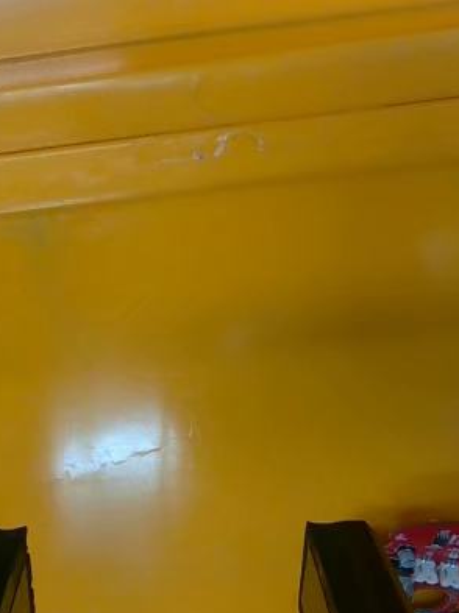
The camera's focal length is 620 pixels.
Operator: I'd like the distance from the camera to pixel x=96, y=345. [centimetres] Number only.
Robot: 23.6
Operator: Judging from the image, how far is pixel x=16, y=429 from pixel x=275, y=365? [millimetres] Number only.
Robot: 110
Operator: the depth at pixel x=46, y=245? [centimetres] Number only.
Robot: 21.8
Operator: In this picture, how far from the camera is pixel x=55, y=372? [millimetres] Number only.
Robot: 241
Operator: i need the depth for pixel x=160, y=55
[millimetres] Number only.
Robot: 180
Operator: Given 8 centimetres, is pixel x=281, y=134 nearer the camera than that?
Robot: no
